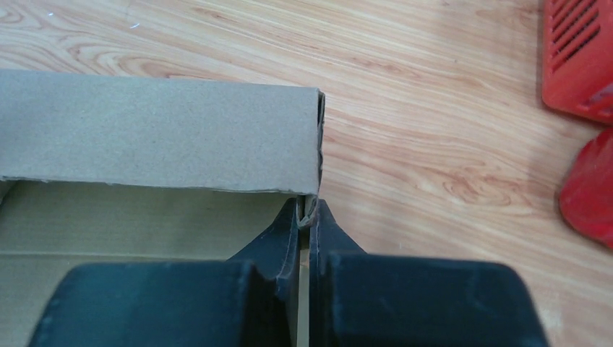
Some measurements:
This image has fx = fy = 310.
Give me the range from the camera to the cardboard box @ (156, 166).
around 100 mm
quick check: the cardboard box left or right of the tool tip
left
